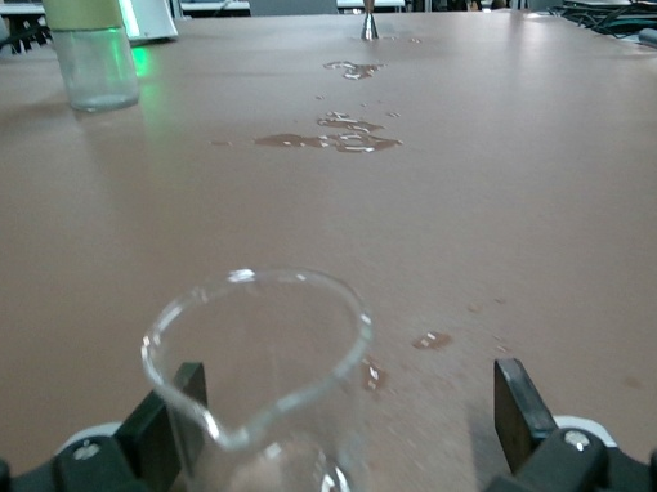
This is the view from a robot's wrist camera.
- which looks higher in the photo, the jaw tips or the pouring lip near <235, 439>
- The jaw tips
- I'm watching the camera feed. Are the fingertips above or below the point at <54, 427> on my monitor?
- Above
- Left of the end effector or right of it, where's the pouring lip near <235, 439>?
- Left
